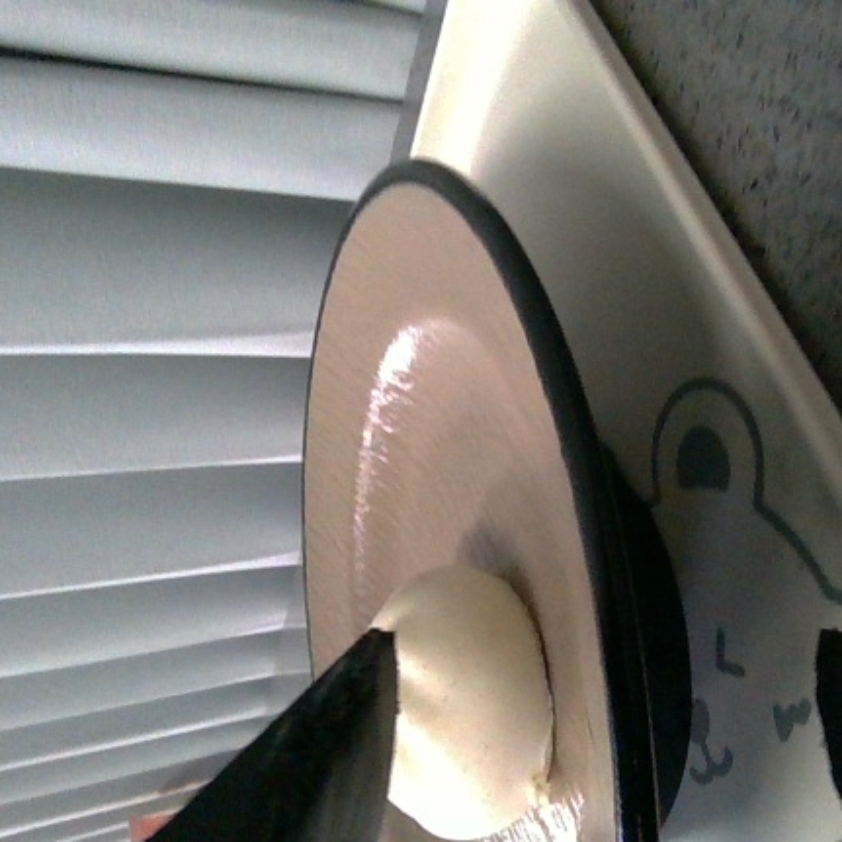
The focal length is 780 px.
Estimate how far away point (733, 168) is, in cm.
14.3
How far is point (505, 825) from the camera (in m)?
0.16
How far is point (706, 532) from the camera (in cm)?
15.0
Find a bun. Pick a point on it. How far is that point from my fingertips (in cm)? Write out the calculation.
Where the fingertips would meet: at (587, 653), depth ~ 10.0 cm
Bun: at (471, 706), depth ~ 15.1 cm
Ahead = object depth - fingertip depth = 15.1 - 10.0 = 5.1 cm
Right of the fingertips ~ -1.8 cm
Down from the fingertips ~ 2.2 cm
Straight-line distance = sqrt(ahead**2 + right**2 + down**2) = sqrt(5.1**2 + (-1.8)**2 + 2.2**2) = 5.8 cm
